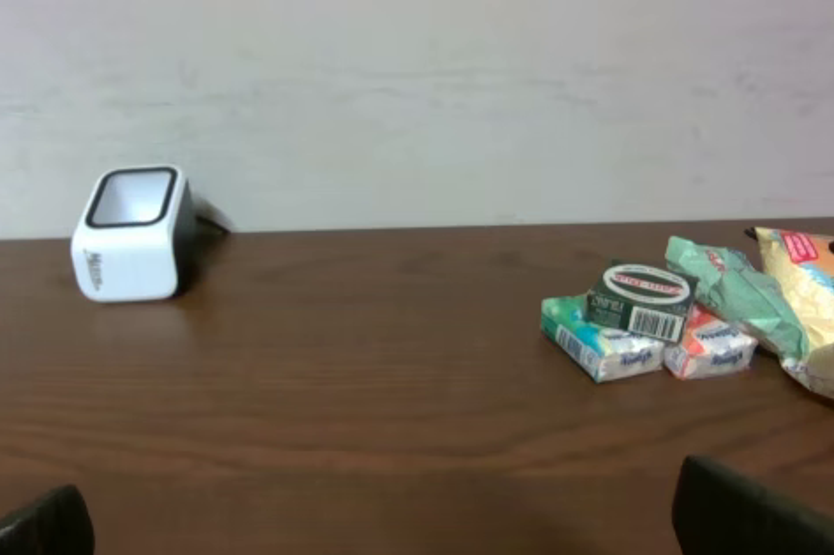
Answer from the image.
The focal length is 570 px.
Ignoring sideways offset, the snack bag seen at (820, 265) is ahead of the fingertips along the approach axis by 31 centimetres.
Along the gripper's pointing direction, the dark green box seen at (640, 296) lies ahead of the fingertips by 27 centimetres.
The left/right gap between the gripper fingers and the snack bag seen at (820, 265) measures 32 centimetres to the right.
